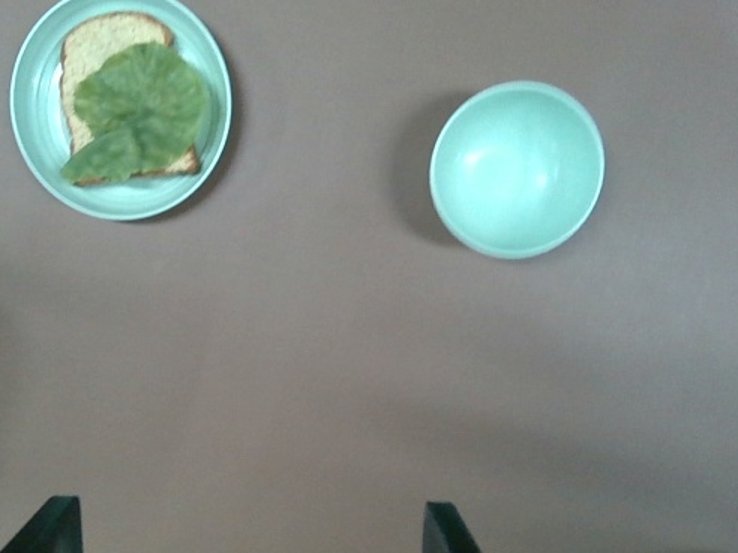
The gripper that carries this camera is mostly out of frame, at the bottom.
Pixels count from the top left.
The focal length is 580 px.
In the direction the gripper is pointing, how far off is the green bowl seen at (516,176), in meters? Tell me briefly.

Close to 0.349 m.

pointing at the green bowl seen at (516,176): required horizontal and vertical move
(Unit: meters) Tell me briefly.

You'd go 0.205 m to the right and 0.151 m up.

